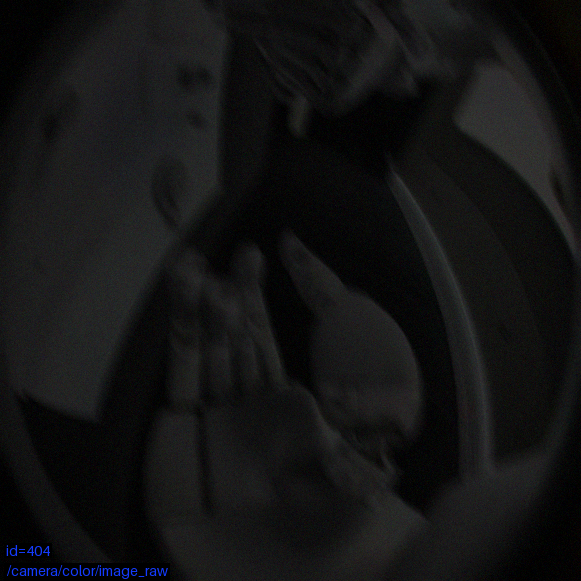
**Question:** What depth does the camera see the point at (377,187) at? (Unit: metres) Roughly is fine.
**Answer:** 2.0 m

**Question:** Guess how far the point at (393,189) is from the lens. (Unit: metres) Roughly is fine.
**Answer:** 2.1 m

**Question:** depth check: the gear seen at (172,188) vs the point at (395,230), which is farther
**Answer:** The point at (395,230)

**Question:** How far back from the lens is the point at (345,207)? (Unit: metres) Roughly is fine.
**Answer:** 1.4 m

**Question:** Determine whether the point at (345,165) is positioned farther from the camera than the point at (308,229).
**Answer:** Yes

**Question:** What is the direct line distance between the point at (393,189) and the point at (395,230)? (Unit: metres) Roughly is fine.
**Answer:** 1.2 m

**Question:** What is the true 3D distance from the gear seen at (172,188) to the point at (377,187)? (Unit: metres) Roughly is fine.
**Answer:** 2.6 m

